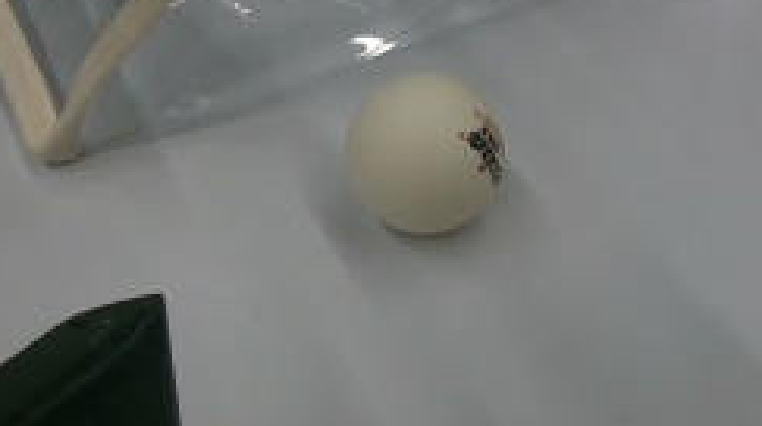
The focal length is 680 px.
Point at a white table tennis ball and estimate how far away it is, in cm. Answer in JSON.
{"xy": [421, 136], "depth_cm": 15.6}
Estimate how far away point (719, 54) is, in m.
0.227
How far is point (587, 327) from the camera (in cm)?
17.0
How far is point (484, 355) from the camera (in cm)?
16.4
